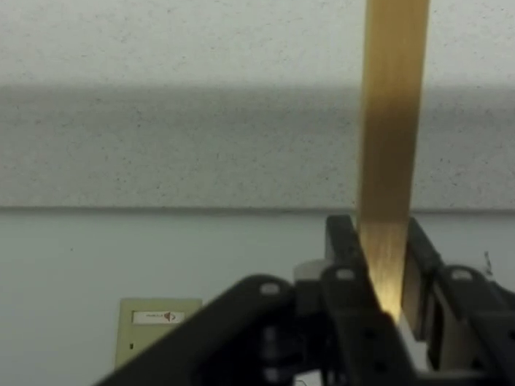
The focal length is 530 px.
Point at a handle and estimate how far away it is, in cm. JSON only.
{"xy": [396, 50], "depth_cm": 12.2}
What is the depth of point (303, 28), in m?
0.384
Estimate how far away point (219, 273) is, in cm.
48.2
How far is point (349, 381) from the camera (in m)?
0.086
